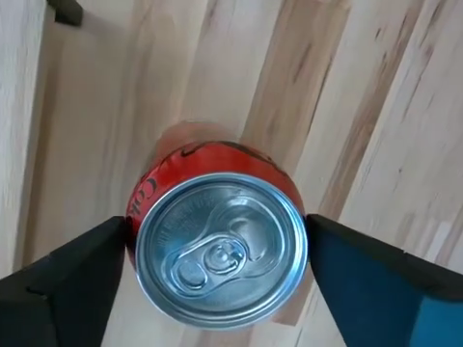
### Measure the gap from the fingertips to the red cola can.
1.2 centimeters

